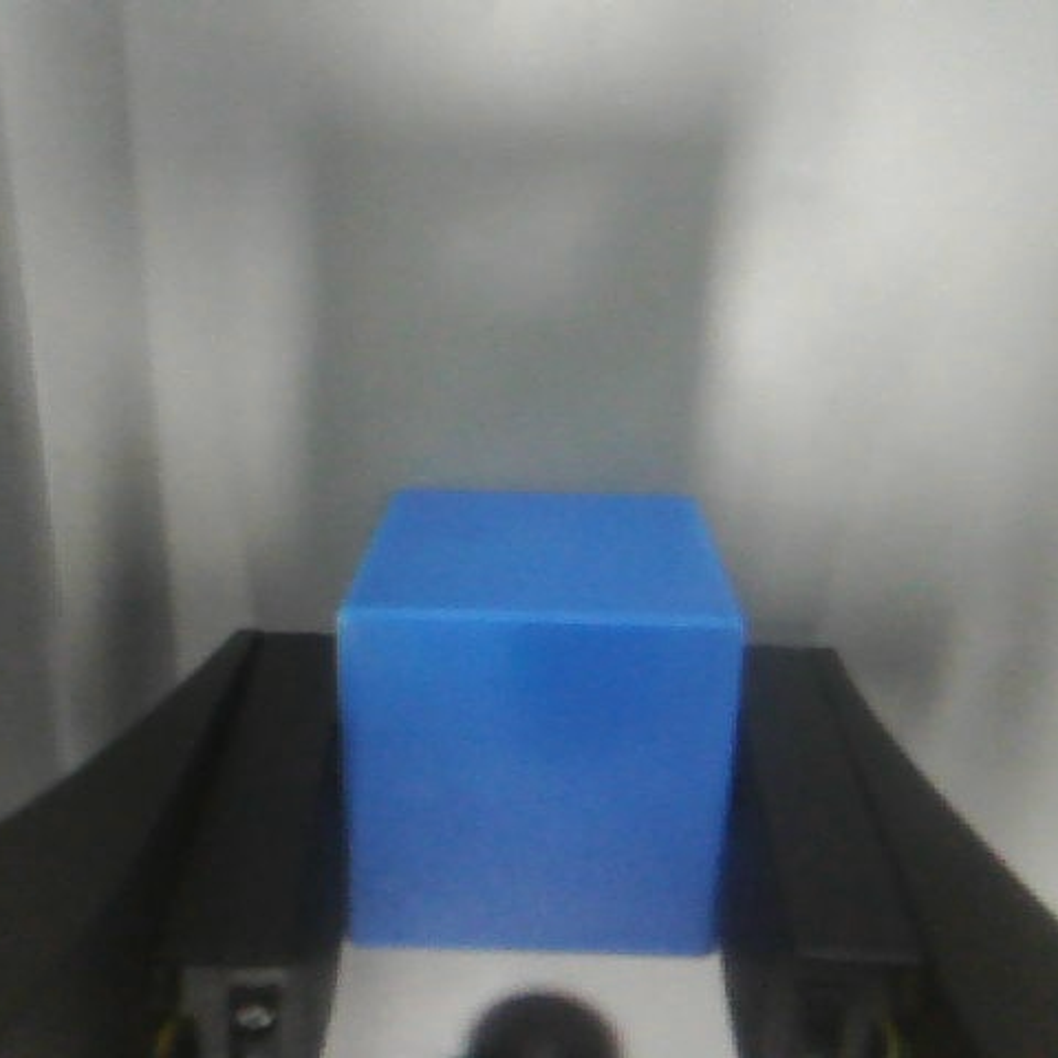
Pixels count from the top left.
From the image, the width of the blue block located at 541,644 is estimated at 3.4cm.
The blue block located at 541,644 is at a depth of 9.4cm.
